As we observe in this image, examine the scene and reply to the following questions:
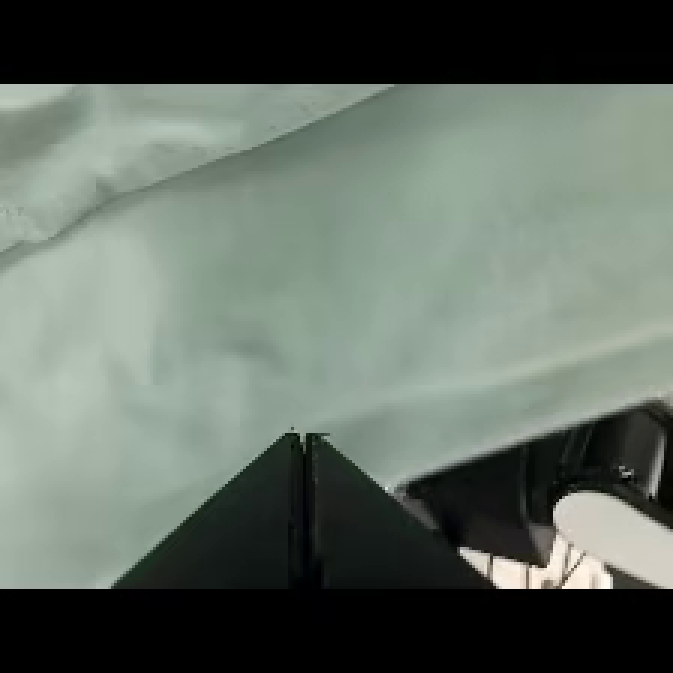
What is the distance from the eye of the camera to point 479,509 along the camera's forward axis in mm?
477

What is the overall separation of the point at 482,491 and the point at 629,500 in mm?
89

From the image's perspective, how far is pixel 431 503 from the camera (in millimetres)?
496

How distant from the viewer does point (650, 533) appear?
422mm

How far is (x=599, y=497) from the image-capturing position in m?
0.424

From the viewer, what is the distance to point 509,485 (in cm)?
45.5

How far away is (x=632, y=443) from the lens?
0.427m

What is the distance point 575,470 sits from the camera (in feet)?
1.421

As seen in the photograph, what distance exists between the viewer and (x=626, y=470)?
42.3cm

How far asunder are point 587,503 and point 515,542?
0.068m

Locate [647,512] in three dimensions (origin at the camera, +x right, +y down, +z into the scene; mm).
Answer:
(194, 95, 418)

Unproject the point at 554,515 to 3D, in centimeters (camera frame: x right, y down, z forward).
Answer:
(14.8, 10.3, 44.4)

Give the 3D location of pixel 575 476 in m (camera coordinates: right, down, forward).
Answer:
(0.157, 0.077, 0.432)

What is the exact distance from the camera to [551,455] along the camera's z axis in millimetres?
443
